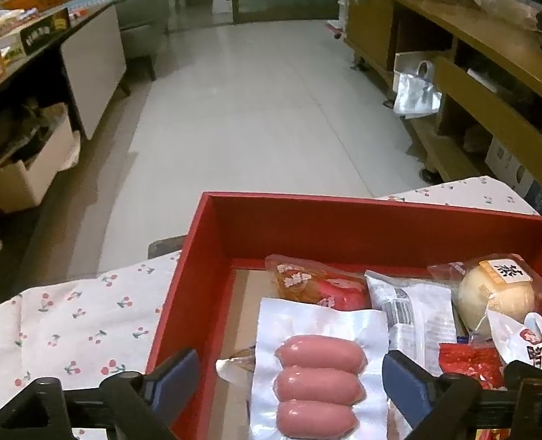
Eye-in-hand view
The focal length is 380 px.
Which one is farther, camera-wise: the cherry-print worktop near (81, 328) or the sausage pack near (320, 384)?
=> the cherry-print worktop
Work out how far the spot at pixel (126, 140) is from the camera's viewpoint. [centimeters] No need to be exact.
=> Depth: 110 cm.
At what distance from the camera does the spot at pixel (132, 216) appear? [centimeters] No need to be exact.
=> Roughly 83 cm.
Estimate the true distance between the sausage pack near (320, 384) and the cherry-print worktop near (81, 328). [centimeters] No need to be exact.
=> Roughly 20 cm.
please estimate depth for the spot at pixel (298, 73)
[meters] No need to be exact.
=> Close to 1.45 m.
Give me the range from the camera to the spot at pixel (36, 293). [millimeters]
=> The spot at pixel (36, 293) sits about 285 mm away.
